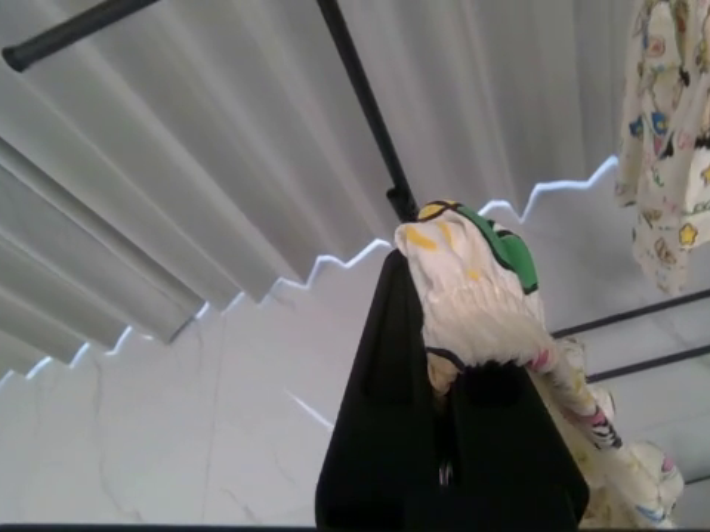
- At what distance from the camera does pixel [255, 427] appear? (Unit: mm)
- I'd say 1448 mm.
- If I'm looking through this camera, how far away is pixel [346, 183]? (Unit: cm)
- 143.2 cm or so.
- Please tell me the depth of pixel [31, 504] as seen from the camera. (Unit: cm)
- Close to 159.6 cm.
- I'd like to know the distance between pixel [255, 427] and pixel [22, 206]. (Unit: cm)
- 90.3 cm or so.
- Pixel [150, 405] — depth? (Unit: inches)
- 64.9 in from the camera.
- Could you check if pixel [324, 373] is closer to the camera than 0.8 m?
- no
